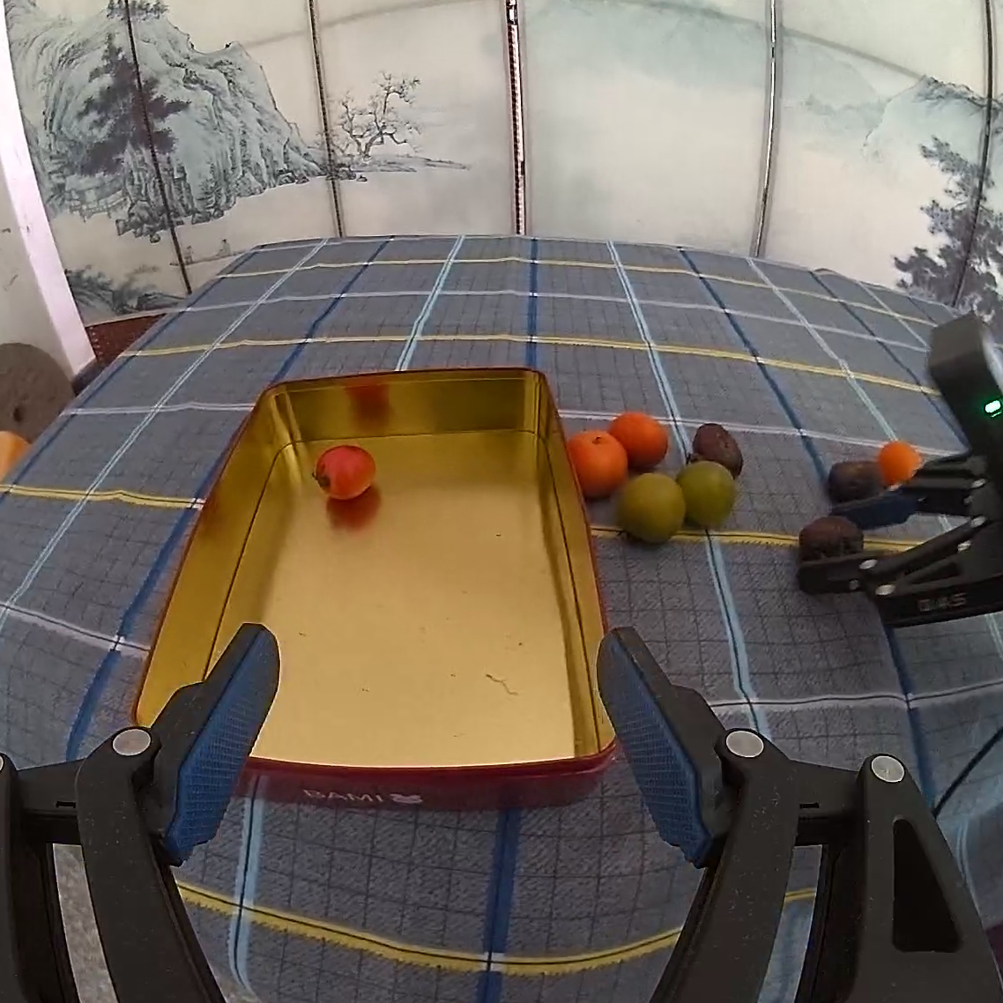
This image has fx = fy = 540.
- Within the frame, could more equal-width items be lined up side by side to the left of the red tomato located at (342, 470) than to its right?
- no
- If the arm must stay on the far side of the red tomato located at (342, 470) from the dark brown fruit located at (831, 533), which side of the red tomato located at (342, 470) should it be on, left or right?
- left
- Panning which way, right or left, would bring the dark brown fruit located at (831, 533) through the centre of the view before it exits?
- right
